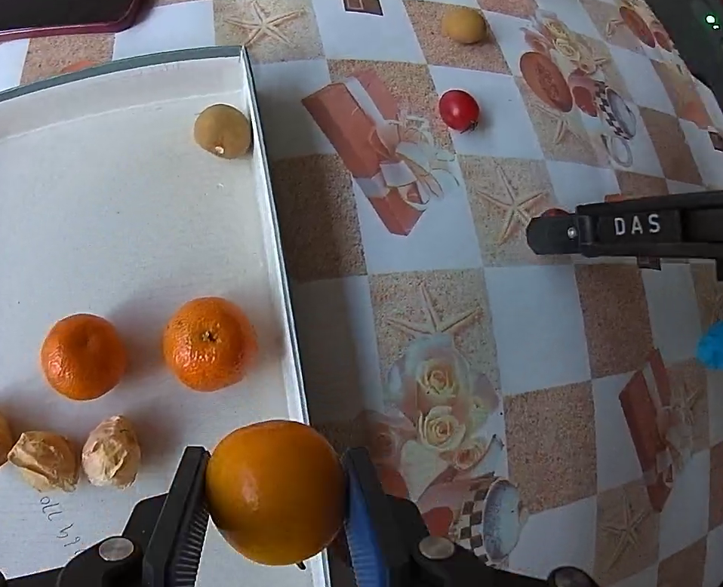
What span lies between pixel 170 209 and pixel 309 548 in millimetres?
163

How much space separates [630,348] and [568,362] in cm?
5.3

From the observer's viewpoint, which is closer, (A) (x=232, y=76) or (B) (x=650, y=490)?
(A) (x=232, y=76)

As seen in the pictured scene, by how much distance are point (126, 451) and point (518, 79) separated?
30.2cm

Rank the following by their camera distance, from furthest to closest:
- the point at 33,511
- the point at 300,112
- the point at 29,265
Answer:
the point at 300,112 → the point at 29,265 → the point at 33,511

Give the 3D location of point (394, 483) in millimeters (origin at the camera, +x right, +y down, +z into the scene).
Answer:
(17, 84, 196)

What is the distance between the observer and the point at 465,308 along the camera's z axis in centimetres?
22.1

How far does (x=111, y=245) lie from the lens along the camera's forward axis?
187 millimetres

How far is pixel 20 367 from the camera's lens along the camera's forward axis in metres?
0.164

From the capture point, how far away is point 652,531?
22.4cm

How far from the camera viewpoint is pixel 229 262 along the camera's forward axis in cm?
19.8

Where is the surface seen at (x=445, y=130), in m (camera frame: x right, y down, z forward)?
(0.049, -0.090, 0.244)

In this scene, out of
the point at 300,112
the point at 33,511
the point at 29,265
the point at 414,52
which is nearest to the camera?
the point at 33,511

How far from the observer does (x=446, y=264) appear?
224mm

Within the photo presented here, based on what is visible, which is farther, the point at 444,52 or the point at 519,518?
the point at 444,52

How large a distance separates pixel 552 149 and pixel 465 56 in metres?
0.078

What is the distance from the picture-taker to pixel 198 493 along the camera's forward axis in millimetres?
84

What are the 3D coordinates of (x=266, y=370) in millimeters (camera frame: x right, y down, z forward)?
(-40, 33, 191)

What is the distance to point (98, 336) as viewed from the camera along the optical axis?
0.154 metres

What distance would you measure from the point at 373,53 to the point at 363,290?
143 millimetres

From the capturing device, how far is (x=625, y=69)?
1.007ft

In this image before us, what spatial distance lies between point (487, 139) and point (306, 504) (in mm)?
224

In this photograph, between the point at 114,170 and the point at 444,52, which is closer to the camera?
the point at 114,170
